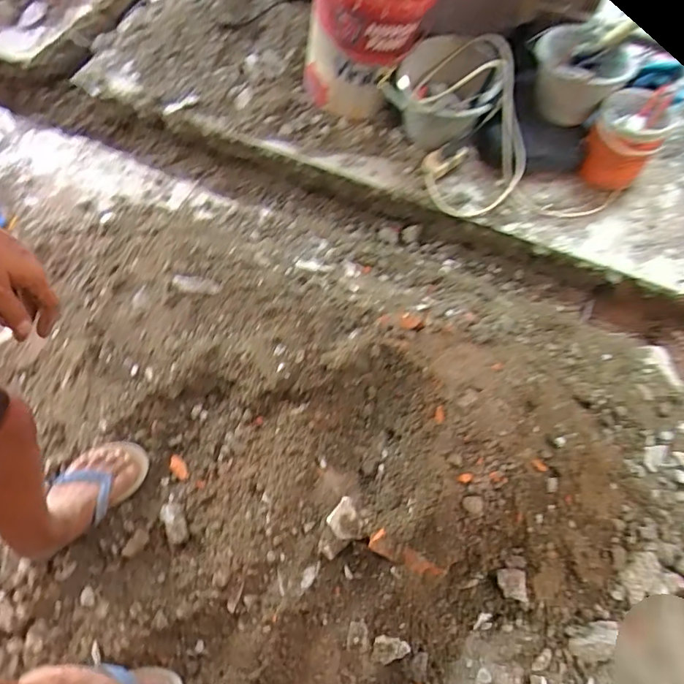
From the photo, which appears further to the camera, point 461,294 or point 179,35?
point 179,35

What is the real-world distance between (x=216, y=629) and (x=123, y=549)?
0.22 m

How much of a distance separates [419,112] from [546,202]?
45.9 cm

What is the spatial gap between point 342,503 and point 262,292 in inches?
17.19

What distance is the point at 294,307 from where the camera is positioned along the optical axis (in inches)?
39.10

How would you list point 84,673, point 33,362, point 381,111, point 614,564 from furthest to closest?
point 381,111, point 33,362, point 614,564, point 84,673

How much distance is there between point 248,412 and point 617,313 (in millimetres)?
1150

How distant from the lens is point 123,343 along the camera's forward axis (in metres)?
0.99

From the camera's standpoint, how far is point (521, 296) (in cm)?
153.5

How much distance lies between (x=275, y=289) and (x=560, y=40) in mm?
1187

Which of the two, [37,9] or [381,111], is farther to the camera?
[37,9]

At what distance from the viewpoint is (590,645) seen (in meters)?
0.91

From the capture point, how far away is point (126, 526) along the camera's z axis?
925 mm

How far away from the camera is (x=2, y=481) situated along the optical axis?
57.6 centimetres

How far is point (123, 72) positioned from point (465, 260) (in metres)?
1.24

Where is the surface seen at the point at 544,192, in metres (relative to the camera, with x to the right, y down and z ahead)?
(0.613, -0.452, 1.539)

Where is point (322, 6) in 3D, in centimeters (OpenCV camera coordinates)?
(-4.7, -80.5, 122.4)

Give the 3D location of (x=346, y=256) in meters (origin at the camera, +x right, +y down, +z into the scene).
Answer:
(0.010, -0.218, 1.307)

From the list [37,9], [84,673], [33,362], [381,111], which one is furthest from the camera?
[37,9]

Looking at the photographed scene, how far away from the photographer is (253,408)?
955mm

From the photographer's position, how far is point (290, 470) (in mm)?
889

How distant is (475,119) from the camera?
145.8 cm
